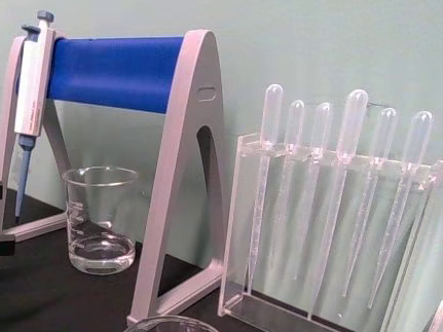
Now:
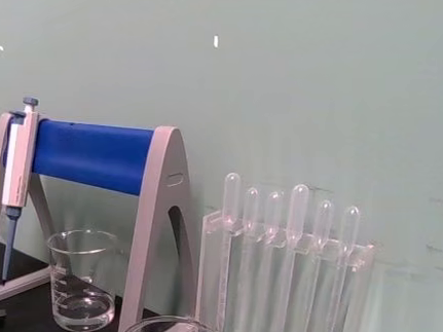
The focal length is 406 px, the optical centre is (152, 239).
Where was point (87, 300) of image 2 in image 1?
[106, 243]
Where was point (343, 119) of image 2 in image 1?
[414, 13]
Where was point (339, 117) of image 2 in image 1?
[409, 11]
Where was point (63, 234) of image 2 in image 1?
[80, 171]
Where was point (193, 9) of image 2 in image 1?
out of view
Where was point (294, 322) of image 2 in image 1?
[336, 262]
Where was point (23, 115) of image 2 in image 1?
[37, 31]
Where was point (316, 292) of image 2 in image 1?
[364, 227]
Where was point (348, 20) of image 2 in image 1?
out of view
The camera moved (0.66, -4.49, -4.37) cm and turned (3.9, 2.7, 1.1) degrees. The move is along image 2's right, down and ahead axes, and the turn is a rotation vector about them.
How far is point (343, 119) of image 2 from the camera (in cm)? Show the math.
In image 1: (414, 13)
Lens distortion: small
Corrected for the turn = (414, 13) rotated by (-3.9, -2.7, -1.1) degrees = (376, 49)
Disparity in y = 49 - 119 = -70 px
Pixels from centre = 49 - 239 = -190 px
Depth = (focal length * move down - pixels from centre * move ahead) / disparity = (406 * (-4.49) - (-190) * (-4.37)) / (-70) = (-1822.94 - 830.3) / (-70) = -2653.24 / (-70) = 37.9 cm
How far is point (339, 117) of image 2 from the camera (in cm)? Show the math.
In image 1: (409, 11)
Lens distortion: small
Corrected for the turn = (409, 11) rotated by (-3.9, -2.7, -1.1) degrees = (371, 47)
Disparity in y = 47 - 117 = -70 px
Pixels from centre = 47 - 239 = -192 px
Depth = (focal length * move down - pixels from centre * move ahead) / disparity = (406 * (-4.49) - (-192) * (-4.37)) / (-70) = (-1822.94 - 839.04) / (-70) = -2661.98 / (-70) = 38.0 cm
